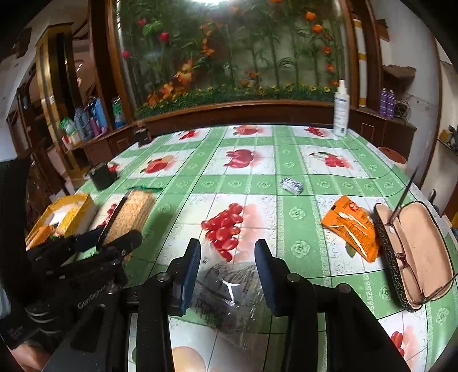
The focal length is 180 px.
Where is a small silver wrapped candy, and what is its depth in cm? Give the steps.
Position in the image: (292, 184)
Edge pixels: (280, 180), (302, 191)
Apparent size = sqrt((302 - 280)**2 + (191 - 180)**2) = 25 px
Real size ~ 3.8 cm
Depth = focal length * real size / apparent size = 180 * 3.8 / 25 = 27.4 cm
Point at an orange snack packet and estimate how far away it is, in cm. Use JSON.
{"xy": [352, 226], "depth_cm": 17.2}
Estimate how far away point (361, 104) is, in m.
0.91
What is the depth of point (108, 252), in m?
0.11
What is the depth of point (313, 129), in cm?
48.4
